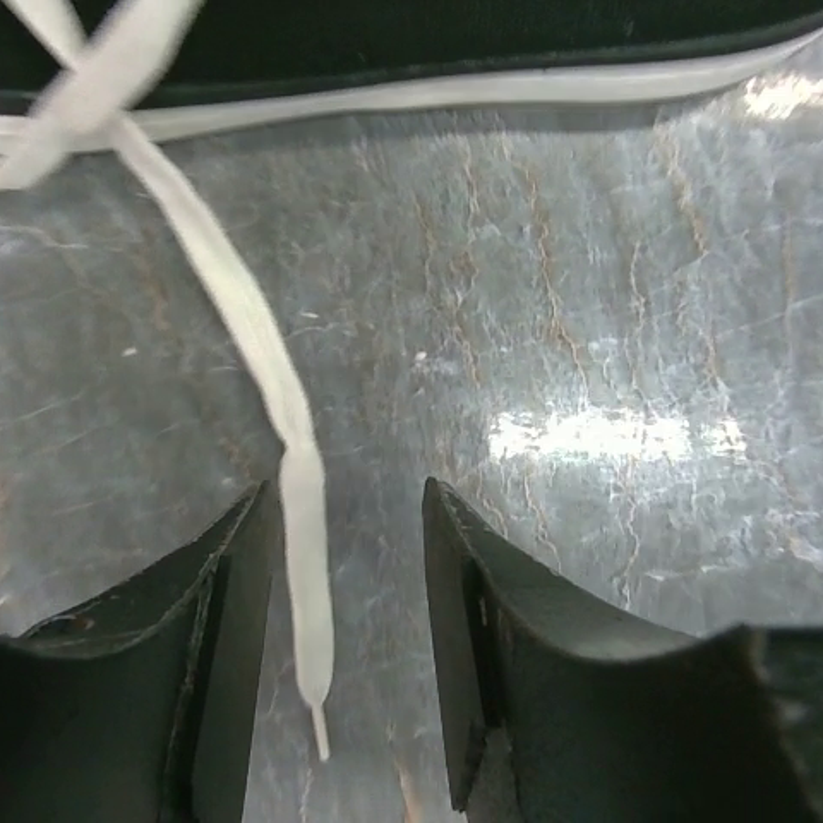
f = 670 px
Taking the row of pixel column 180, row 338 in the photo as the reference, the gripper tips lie below it.
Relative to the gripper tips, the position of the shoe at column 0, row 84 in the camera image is higher.
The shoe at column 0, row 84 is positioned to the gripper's left.
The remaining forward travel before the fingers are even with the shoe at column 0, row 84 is 46 mm.
